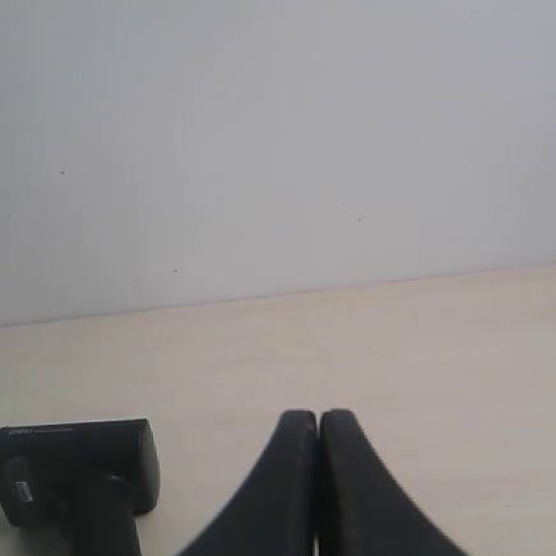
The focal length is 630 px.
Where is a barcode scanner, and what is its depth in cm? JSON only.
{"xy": [82, 477], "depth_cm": 39.0}
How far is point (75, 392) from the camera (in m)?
0.570
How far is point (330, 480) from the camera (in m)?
0.091
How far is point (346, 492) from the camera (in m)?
0.086
